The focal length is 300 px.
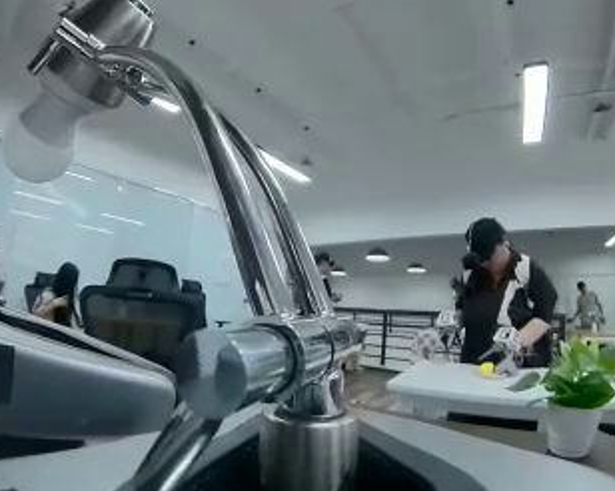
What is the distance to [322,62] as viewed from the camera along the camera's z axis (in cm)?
302.7

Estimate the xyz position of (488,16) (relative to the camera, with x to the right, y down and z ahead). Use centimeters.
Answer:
(158.7, -206.7, 208.4)

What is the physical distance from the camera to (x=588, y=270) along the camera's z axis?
3.726 meters

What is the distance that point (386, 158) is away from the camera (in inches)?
185.08

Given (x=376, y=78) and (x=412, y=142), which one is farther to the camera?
(x=412, y=142)

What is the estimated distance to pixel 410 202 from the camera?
14.550ft

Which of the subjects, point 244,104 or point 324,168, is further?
point 324,168

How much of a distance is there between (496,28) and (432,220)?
2630mm

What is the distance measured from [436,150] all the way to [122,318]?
446.6 cm

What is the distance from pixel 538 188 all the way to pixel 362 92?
2626 millimetres

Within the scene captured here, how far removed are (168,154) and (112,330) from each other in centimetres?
337.5

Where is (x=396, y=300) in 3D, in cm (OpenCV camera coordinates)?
(144.7, 89.5, 474.3)

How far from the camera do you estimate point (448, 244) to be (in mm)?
4398

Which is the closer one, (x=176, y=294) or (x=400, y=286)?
(x=176, y=294)

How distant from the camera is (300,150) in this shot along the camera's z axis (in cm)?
469.5

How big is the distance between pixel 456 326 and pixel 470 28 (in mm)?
2703

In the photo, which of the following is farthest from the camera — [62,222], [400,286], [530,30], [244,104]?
[400,286]

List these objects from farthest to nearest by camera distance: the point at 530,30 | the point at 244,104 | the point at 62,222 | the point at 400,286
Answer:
the point at 400,286 > the point at 244,104 > the point at 62,222 > the point at 530,30

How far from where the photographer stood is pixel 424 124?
12.524 feet

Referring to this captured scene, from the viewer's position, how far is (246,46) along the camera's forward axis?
113.04 inches

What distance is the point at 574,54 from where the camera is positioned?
2.106 metres

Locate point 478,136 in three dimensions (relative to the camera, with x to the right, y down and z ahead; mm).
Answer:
(2361, -1537, 3737)

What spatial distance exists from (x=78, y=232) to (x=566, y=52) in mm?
5372
